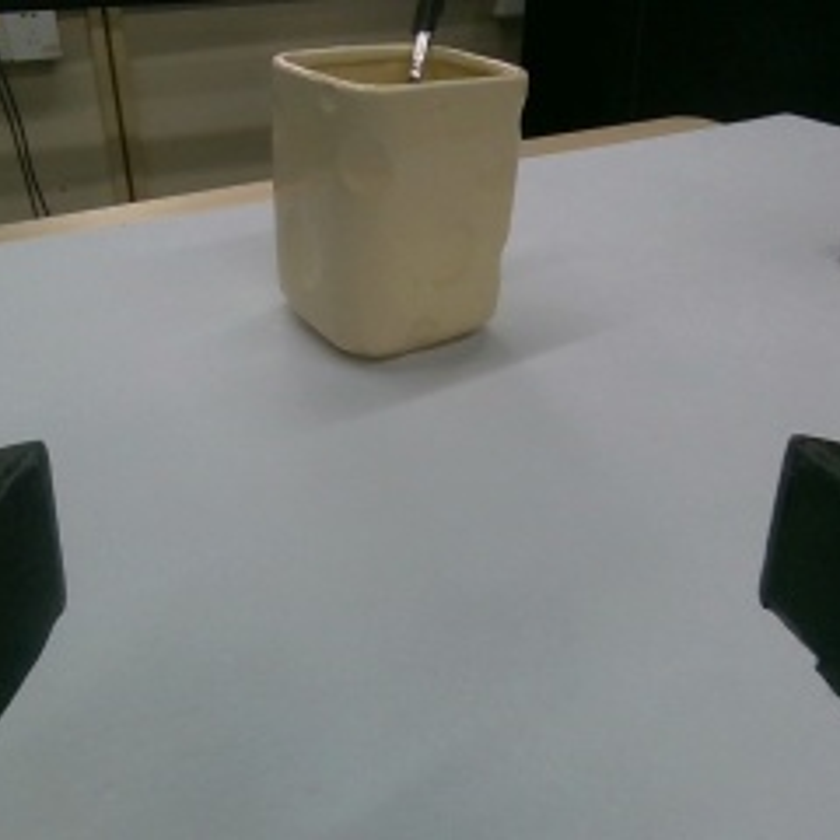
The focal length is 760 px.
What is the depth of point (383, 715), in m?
0.184
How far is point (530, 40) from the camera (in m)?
1.377
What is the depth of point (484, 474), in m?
0.259
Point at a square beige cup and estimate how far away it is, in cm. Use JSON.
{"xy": [393, 148], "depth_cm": 26.3}
